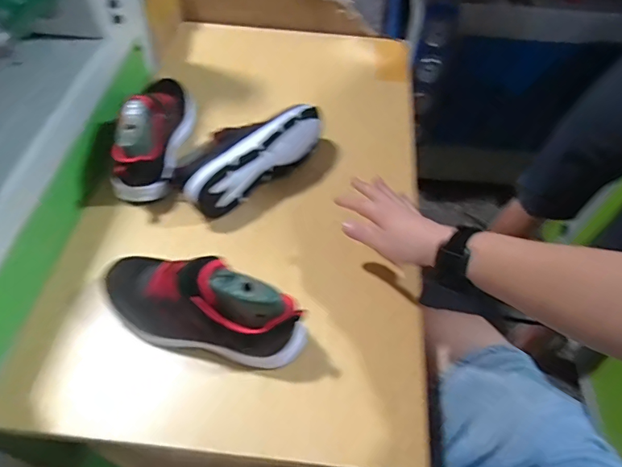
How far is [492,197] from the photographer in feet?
5.664

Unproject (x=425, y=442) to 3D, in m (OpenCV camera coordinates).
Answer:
(0.118, 0.217, 0.476)

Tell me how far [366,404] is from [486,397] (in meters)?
0.146

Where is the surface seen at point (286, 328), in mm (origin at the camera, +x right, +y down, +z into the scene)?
(-26, 101, 485)

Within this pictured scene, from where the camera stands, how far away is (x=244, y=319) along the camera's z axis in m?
0.481

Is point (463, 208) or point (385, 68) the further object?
point (463, 208)

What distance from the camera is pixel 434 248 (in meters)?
0.512

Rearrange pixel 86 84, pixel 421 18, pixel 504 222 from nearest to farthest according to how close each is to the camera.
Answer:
1. pixel 86 84
2. pixel 421 18
3. pixel 504 222

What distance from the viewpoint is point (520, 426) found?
0.504 metres

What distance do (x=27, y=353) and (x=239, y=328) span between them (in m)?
0.243

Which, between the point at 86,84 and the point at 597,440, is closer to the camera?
the point at 597,440

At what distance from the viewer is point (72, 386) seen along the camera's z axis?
0.506m

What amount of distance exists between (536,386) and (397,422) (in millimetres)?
177

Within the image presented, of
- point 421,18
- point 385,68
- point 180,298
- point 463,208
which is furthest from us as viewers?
point 463,208

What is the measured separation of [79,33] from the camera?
0.647 m

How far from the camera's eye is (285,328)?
486 mm

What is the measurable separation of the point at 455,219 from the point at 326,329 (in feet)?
4.341

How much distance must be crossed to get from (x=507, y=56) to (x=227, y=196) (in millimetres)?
1071

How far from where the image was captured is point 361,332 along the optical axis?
0.554 meters

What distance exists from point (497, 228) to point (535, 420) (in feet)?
3.453

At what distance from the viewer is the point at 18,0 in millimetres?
542

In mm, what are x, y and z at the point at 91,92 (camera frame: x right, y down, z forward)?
(-326, -209, 682)

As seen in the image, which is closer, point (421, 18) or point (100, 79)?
point (100, 79)
